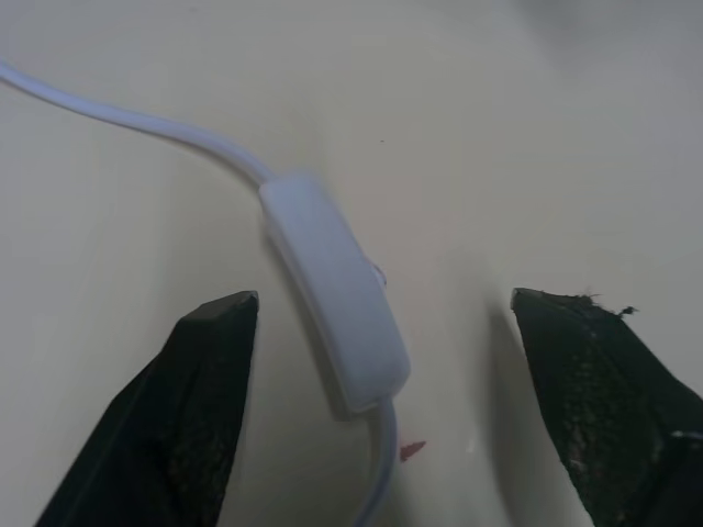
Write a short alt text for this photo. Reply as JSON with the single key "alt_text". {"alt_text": "A pale inline switch on a thin cord lies between two dark gripper fingers."}
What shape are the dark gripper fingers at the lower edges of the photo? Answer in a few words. Wedge-like, narrowing to blunt tips
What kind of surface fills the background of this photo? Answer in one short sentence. It is a plain, smooth, off-white surface.
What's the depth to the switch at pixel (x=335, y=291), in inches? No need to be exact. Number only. 4
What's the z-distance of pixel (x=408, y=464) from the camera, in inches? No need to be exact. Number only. 4
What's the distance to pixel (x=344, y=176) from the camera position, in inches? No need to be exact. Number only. 5
